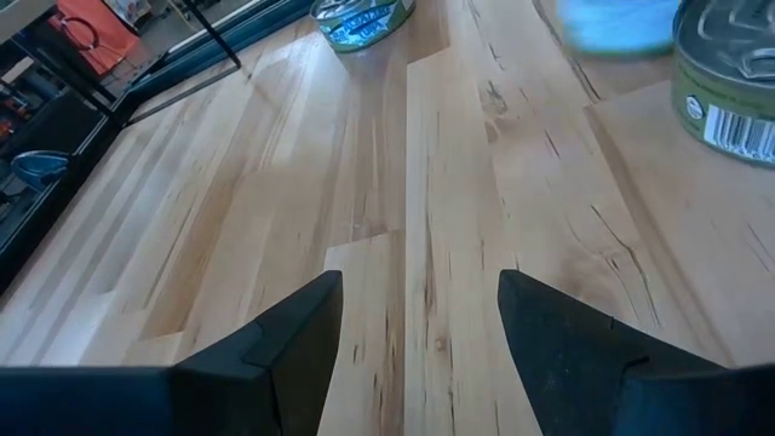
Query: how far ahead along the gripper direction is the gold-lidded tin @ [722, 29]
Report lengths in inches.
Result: 1.9 in
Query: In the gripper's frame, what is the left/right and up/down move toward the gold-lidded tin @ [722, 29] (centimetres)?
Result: 10.1 cm to the right / 7.1 cm up
